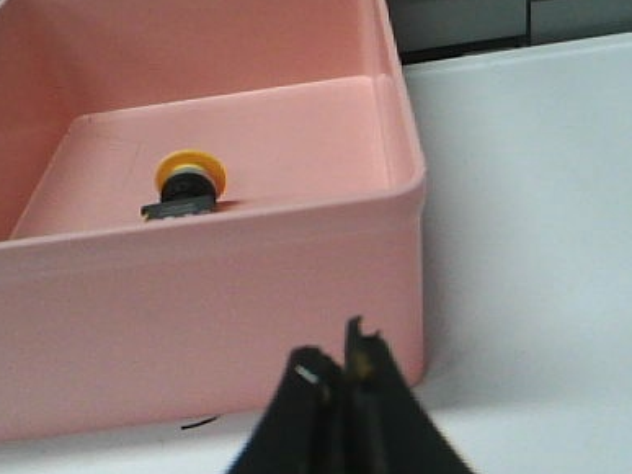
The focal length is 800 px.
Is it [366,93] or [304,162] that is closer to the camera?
[304,162]

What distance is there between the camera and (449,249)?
39.9 centimetres

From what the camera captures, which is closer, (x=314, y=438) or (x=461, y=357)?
(x=314, y=438)

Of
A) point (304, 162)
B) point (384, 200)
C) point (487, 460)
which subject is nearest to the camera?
point (384, 200)

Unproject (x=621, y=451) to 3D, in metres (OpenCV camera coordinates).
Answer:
(0.108, 0.076, 0.292)

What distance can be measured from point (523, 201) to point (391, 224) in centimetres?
17.4

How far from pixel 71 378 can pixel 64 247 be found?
65 millimetres

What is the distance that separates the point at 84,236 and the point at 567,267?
0.726 feet

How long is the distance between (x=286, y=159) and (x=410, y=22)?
161 millimetres

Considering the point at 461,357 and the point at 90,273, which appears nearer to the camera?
the point at 90,273

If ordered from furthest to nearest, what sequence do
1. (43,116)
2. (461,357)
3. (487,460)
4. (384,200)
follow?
1. (43,116)
2. (461,357)
3. (487,460)
4. (384,200)

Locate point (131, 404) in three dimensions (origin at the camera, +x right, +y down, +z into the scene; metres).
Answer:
(-0.073, 0.066, 0.325)

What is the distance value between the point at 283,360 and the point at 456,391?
0.071m

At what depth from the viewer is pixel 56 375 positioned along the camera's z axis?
31.3cm

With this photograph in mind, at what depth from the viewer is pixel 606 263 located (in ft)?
1.225

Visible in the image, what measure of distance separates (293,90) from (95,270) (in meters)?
0.312

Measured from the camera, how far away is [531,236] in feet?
1.304

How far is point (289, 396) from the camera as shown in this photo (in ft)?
0.318

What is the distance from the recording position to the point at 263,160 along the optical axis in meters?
0.493

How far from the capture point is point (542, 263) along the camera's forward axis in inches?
14.97

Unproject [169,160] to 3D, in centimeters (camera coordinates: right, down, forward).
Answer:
(-7.9, -4.1, 43.4)

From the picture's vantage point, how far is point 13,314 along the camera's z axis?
29.3 centimetres

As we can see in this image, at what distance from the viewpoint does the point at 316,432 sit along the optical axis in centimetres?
8.9
